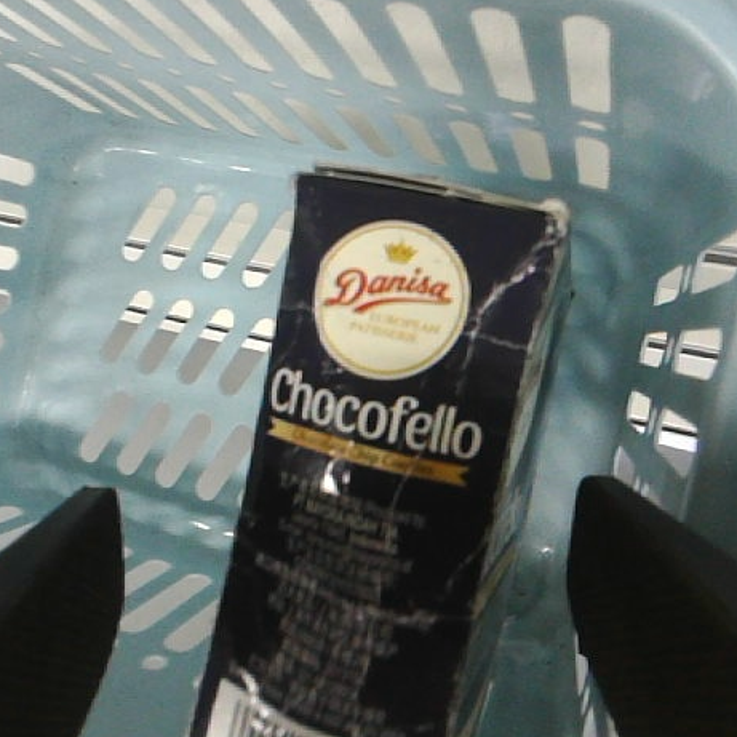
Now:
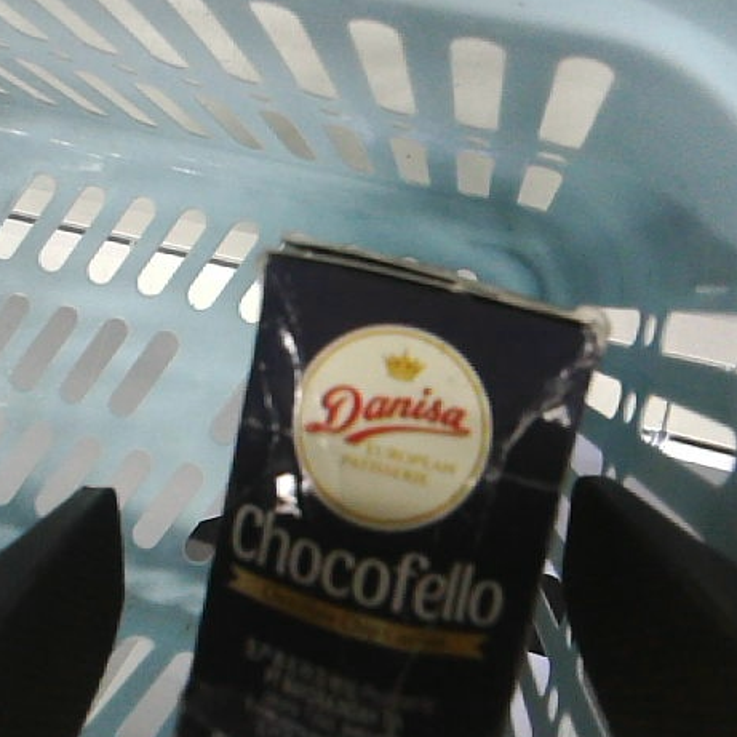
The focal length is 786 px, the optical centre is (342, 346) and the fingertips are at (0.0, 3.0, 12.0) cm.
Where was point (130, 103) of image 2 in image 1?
[232, 114]
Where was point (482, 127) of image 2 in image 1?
[522, 100]
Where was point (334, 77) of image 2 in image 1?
[389, 64]
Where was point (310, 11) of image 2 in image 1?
out of view
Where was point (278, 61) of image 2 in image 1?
[341, 54]
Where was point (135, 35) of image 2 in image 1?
[227, 44]
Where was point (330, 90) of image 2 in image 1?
[388, 78]
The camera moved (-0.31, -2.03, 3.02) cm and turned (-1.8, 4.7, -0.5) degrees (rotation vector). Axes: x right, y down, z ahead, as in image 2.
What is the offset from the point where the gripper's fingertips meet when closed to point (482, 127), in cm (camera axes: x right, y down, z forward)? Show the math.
Match in image 1: (522, 100)
Lens distortion: small
Corrected for the turn = (522, 100) rotated by (1.8, -4.7, 0.5) degrees = (459, 78)
Disparity in y = 78 - 127 = -49 px
Pixels from centre = 78 - 346 = -268 px
Depth = (focal length * move down - pixels from centre * move ahead) / disparity = (786 * (-2.03) - (-268) * 3.02) / (-49) = (-1595.58 - (-809.36)) / (-49) = -786.22 / (-49) = 16.0 cm
Right of the camera = (x - centre x) * depth / focal length = (482 - 342) * 16.0 / 786 = 2.8 cm
Down from the camera = (y - centre y) * depth / focal length = (127 - 346) * 16.0 / 786 = -4.5 cm
Offset = (right, down, depth) - fingertips = (2.8, -4.5, 16.0) - (0.0, 3.0, 12.0) = (2.8, -7.5, 4.0) cm
Between the fingers? no
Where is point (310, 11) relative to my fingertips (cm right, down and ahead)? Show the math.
Match in image 1: out of view, so can't triangulate
Estimated depth ~ 11.9 cm
Right of the camera = (x - centre x) * depth / focal length = (310 - 342) * 11.9 / 786 = -0.5 cm
Down from the camera = (y - centre y) * depth / focal length = (11 - 346) * 11.9 / 786 = -5.1 cm
Offset = (right, down, depth) - fingertips = (-0.5, -5.1, 11.9) - (0.0, 3.0, 12.0) = (-0.5, -8.1, -0.1) cm
Between the fingers? no
